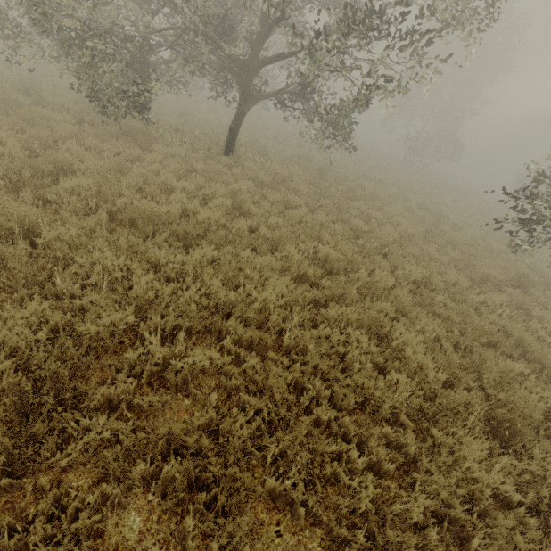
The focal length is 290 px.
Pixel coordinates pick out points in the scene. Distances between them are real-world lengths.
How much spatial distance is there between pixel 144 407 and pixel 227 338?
1.37 m

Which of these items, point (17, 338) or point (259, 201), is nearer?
point (17, 338)

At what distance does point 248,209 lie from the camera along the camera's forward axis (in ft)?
25.8

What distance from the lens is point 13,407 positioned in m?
2.44

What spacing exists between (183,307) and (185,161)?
7354 millimetres

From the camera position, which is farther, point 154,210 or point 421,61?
point 421,61

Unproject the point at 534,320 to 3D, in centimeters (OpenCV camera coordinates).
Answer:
(638, 111, 708)

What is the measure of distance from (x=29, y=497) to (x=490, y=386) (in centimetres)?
617

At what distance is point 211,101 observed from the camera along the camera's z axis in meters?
27.7

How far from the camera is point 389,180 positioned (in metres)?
19.9

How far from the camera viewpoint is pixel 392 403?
370 centimetres

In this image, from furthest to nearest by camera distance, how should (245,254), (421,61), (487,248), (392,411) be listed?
(487,248), (421,61), (245,254), (392,411)

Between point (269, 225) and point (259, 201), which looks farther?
point (259, 201)

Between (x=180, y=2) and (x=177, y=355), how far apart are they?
36.4 feet

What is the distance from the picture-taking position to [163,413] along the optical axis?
3177mm

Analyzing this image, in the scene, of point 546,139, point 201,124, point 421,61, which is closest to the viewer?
point 421,61

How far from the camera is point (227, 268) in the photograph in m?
4.99

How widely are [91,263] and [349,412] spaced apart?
166 inches

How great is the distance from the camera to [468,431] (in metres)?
4.15

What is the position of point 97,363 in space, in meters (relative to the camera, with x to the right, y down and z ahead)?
(-2.15, 1.06, 3.42)
